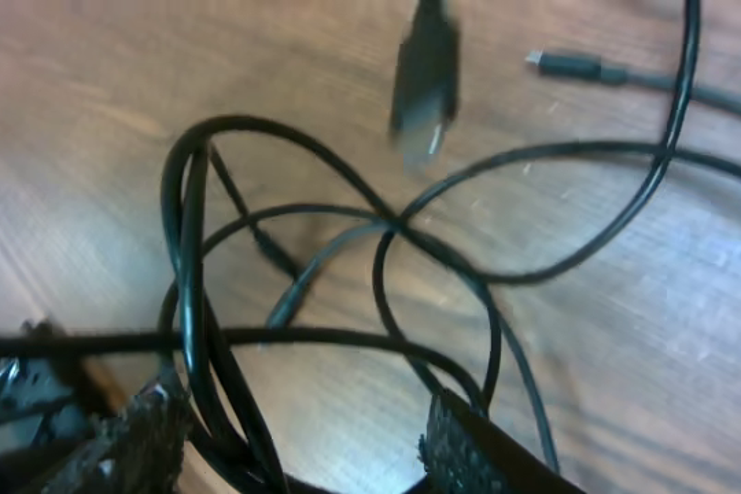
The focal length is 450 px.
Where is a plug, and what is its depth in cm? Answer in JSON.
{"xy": [427, 73], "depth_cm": 23.7}
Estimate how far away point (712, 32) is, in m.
0.177
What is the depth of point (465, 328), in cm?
21.3
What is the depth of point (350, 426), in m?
0.237
